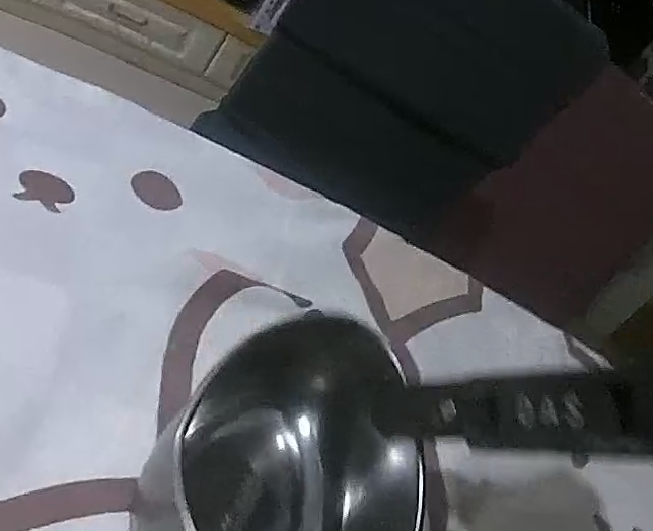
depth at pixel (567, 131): 70.4 inches
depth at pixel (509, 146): 41.8 inches
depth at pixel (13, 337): 9.3 inches
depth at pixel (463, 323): 16.2 inches
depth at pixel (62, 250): 10.8 inches
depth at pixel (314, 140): 42.6 inches
